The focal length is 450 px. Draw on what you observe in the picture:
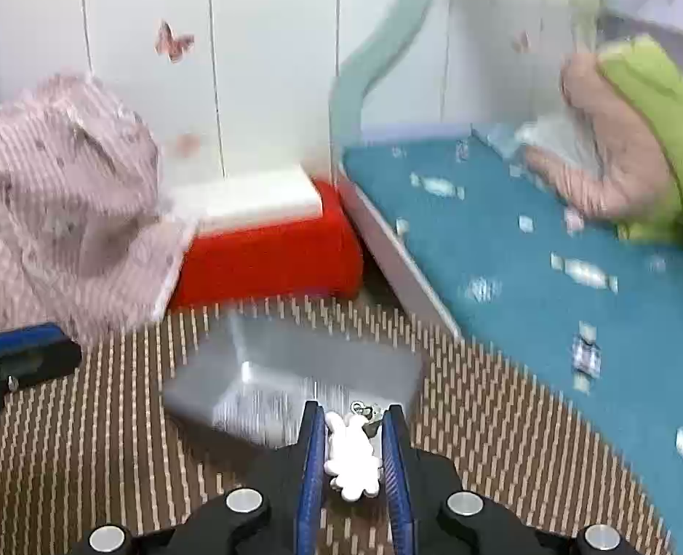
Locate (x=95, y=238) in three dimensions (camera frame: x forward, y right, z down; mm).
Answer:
(964, -591, -102)

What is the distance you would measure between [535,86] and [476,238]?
0.964m

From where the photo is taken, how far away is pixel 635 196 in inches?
39.08

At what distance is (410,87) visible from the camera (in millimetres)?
1478

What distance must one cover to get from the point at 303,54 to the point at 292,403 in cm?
130.3

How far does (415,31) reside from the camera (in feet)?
4.437

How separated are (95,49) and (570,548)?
1.543 meters

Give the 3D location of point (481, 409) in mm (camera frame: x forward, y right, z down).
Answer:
(317, 105, 98)

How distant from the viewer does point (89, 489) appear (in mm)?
259

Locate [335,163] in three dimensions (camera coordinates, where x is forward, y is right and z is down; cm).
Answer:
(156.2, -2.1, -40.6)

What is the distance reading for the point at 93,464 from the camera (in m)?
0.276

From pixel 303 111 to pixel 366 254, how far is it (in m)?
0.537

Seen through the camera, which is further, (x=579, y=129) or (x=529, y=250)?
(x=579, y=129)

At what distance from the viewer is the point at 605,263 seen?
0.970m

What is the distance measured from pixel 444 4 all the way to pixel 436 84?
1.001ft

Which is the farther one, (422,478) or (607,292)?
(607,292)

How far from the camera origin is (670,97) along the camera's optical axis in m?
0.926

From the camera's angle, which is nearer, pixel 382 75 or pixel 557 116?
pixel 557 116

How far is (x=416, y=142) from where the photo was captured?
1.569 metres

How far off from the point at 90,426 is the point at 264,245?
1.004m

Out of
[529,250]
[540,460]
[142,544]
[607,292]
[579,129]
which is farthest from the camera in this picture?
[579,129]

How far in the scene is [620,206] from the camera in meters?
1.029

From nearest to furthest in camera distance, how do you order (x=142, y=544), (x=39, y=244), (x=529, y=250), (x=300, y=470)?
(x=142, y=544), (x=300, y=470), (x=39, y=244), (x=529, y=250)
